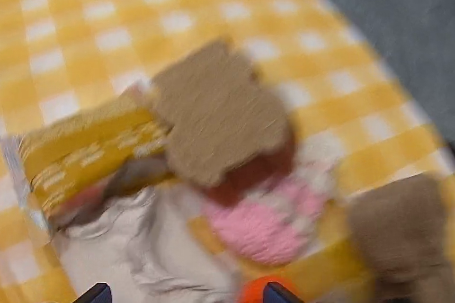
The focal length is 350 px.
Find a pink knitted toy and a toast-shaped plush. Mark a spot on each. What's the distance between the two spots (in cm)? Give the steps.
Pink knitted toy: at (266, 221), depth ~ 20.3 cm
Toast-shaped plush: at (224, 117), depth ~ 19.2 cm
Difference in the image plane ~ 6.4 cm
Depth difference = 20.3 - 19.2 = 1.1 cm
Distance = sqrt(difference in the image plane**2 + depth difference**2) = sqrt(6.4**2 + 1.1**2) = 6.5 cm
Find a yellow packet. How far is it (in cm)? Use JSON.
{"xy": [91, 155], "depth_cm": 20.0}
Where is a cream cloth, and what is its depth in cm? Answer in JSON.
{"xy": [148, 268], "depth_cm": 19.4}
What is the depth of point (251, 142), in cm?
17.6
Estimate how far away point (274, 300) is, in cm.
12.7
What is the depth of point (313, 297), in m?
0.22
